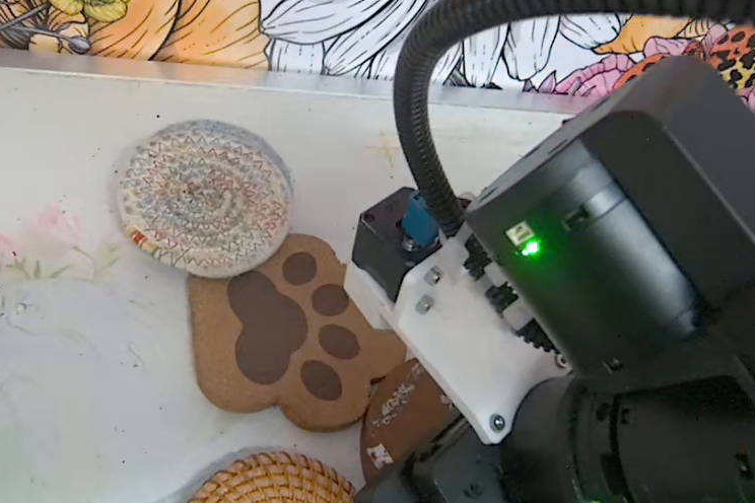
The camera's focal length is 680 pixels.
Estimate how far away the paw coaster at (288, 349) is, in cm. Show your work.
Physical size ~ 9.9 cm
Opposite edges: (257, 266), (329, 430)
Apparent size = sqrt((329 - 257)**2 + (430 - 266)**2) = 179 px
Depth = focal length * physical size / apparent size = 680 * 9.9 / 179 = 37.6 cm
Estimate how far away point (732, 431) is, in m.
0.169
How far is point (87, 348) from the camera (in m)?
0.360
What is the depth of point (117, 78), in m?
0.485
